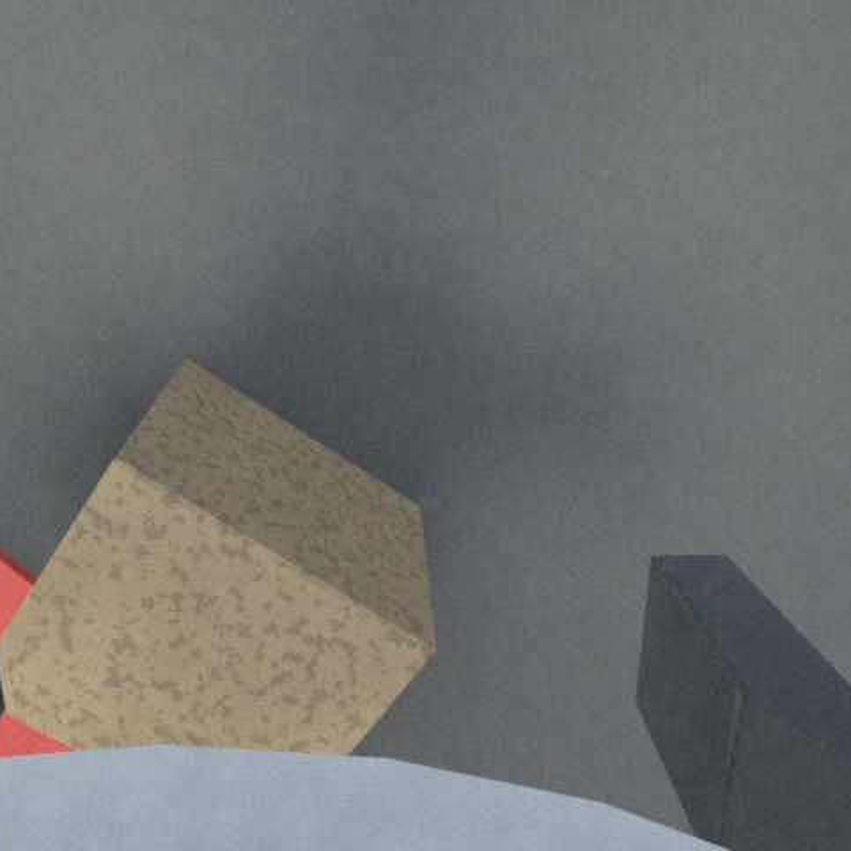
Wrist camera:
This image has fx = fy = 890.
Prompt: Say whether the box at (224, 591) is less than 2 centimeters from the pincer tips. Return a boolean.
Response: False

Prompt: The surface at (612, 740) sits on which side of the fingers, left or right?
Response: Right.

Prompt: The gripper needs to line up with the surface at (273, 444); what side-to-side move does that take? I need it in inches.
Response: Left 0.5 inches.

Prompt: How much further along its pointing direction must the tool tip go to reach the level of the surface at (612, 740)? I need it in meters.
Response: 0.090 meters.

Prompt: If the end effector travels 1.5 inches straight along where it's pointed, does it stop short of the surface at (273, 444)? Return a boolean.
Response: True

